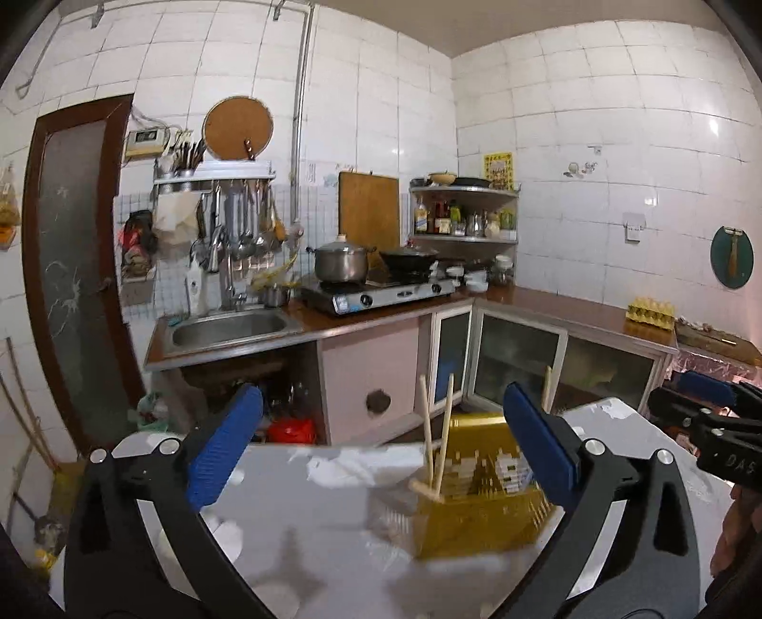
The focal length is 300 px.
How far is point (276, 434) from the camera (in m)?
1.130
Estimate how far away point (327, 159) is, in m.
1.481
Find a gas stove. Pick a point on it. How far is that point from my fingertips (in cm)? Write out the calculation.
Where the fingertips would meet: pixel (380, 380), depth ≈ 13.1 cm
Gas stove: pixel (382, 291), depth ≈ 124.6 cm
Forward = object depth − fingertip depth = 124.6 − 13.1 = 111.5 cm
Right of the fingertips ≈ 0.5 cm
Down from the fingertips ≈ -8.6 cm
Straight-line distance = √(forward² + right² + down²) = √(111.5² + 0.5² + (-8.6)²) = 111.8 cm
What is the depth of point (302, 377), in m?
1.185
